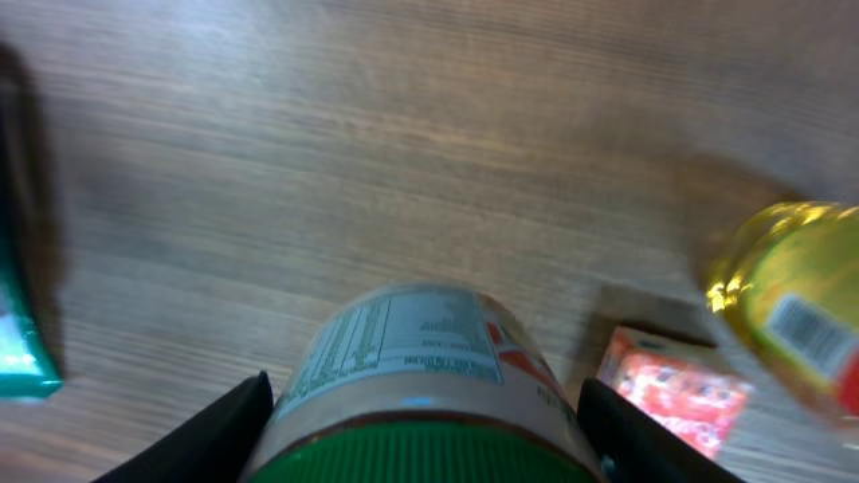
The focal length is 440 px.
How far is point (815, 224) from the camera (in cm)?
15.3
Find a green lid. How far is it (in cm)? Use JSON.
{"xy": [392, 451], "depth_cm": 5.5}
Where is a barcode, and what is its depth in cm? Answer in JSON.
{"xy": [810, 333], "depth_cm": 13.4}
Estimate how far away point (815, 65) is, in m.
0.162
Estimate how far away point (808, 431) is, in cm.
21.1
